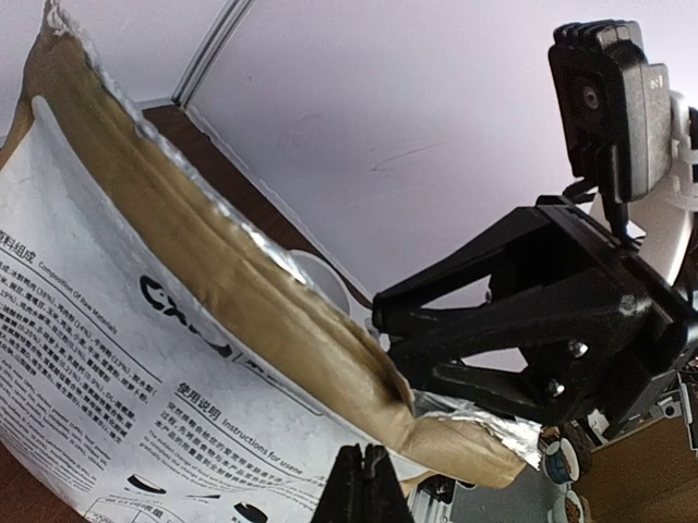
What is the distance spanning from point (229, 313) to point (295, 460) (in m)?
0.08

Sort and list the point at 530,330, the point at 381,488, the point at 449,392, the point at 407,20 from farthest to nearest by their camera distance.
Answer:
1. the point at 407,20
2. the point at 449,392
3. the point at 530,330
4. the point at 381,488

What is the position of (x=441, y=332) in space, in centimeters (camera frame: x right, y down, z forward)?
(2.7, 1.9, 11.6)

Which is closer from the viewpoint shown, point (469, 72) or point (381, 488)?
point (381, 488)

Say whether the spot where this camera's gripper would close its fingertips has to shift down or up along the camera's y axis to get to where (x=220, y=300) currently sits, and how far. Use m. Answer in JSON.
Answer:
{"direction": "up", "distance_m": 0.045}

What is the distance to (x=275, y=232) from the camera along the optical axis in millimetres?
571

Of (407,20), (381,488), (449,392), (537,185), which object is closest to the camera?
(381,488)

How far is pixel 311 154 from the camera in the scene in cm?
61.3

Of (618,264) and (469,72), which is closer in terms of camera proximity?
(618,264)

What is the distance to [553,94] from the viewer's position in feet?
1.48

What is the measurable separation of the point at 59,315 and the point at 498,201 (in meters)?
0.58

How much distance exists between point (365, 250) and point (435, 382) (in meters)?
0.55

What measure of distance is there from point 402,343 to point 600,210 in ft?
0.35

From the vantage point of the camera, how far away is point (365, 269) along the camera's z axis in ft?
2.25

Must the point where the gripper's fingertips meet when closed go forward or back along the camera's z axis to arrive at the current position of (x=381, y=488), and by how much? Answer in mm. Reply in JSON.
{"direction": "back", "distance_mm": 24}

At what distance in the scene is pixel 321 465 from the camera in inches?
5.64

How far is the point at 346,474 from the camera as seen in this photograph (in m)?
0.07

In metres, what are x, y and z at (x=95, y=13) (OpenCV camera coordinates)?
(-0.329, -0.324, 0.297)

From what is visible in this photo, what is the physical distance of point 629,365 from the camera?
0.10 m

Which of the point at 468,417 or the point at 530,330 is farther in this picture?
the point at 468,417

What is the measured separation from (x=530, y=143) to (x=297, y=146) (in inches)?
15.37

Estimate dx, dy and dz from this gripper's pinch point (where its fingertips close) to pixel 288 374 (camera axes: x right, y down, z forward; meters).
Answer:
(-0.022, -0.023, 0.011)

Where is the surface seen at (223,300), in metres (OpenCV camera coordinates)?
(-0.038, 0.008, 0.098)

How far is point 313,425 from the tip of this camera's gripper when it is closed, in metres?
0.05

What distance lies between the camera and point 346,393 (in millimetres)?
111

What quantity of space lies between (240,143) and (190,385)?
0.61 m

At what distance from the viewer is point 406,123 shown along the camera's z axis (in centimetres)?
54.4
